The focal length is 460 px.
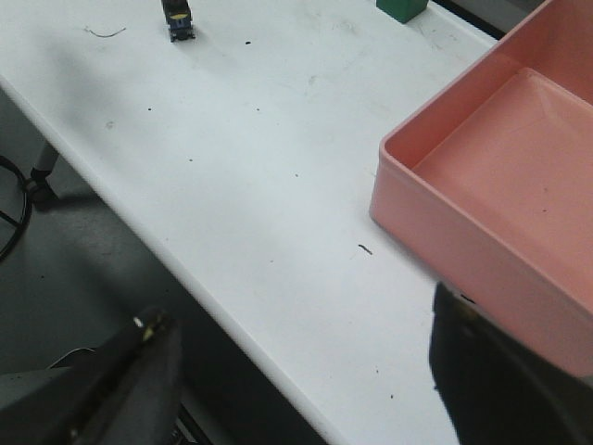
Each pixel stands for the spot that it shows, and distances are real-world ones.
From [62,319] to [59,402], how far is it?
3.903 ft

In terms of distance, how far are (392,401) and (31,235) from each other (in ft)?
3.837

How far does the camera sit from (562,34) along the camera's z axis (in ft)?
1.615

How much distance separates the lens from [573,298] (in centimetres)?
29.8

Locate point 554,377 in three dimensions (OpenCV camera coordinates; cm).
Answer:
(4.3, 2.7, 7.6)

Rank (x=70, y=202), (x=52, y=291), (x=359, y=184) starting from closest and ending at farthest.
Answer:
1. (x=359, y=184)
2. (x=52, y=291)
3. (x=70, y=202)

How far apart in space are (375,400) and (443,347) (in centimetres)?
27.3

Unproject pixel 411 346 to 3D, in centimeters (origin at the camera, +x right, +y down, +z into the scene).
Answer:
(9.7, 11.0, 37.7)

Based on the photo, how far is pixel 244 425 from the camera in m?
1.023

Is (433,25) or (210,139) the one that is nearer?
(210,139)

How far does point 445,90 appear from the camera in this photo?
0.383 m

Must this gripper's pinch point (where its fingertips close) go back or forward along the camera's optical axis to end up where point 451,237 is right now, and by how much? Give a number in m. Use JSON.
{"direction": "forward", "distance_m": 0.239}

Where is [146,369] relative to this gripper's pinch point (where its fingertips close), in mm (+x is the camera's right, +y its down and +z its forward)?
(-33, 1, -21)

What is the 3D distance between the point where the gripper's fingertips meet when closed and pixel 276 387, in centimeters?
26.8

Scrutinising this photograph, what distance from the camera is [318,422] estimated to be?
13.49 inches

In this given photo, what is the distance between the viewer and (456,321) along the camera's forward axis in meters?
0.098

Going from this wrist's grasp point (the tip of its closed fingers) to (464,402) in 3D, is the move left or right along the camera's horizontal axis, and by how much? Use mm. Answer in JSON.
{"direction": "right", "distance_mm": 33}

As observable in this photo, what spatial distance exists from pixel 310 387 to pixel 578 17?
452 millimetres

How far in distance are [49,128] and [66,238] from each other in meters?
0.853

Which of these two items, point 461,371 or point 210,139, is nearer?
point 461,371

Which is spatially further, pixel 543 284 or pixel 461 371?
pixel 543 284

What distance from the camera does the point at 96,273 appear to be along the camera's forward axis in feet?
3.866

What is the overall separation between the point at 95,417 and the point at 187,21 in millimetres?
519

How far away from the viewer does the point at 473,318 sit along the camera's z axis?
9.8cm

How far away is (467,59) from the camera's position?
21.78 inches

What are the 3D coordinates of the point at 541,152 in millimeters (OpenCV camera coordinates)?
(259, -62, 481)

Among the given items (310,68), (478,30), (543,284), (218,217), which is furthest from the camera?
(478,30)
